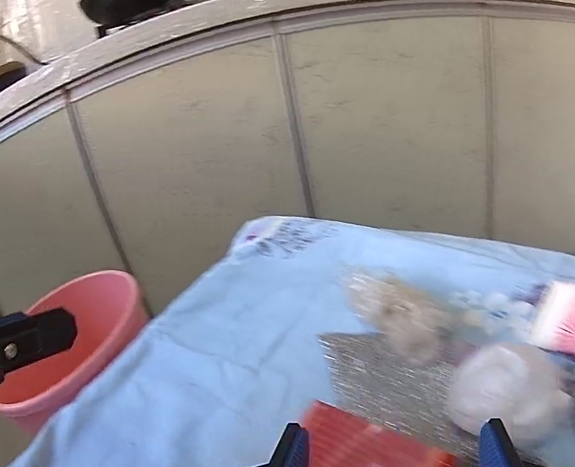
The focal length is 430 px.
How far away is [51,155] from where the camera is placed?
0.73 metres

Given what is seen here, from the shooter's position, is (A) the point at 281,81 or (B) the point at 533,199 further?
(B) the point at 533,199

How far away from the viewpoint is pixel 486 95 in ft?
2.54

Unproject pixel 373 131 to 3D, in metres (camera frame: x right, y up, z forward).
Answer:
(0.157, 0.199, 0.796)

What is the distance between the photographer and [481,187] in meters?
0.87

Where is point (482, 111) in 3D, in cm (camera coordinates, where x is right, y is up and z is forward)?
(38.1, 26.8, 79.1)

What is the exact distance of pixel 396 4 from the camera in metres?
0.69

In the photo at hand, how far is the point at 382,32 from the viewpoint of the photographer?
71.2 cm

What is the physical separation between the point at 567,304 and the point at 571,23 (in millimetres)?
811

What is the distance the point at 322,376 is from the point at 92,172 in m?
0.67

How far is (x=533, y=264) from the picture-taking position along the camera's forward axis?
31.2 centimetres

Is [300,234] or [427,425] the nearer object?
[427,425]

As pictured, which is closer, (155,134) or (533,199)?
(155,134)

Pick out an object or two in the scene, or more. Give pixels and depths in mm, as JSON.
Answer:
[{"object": "pale counter", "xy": [322, 1], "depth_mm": 668}]

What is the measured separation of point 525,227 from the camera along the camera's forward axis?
92.4 centimetres

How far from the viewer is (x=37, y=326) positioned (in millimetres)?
159

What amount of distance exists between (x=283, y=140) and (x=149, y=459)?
630 millimetres

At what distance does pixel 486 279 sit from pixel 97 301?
18.32 inches
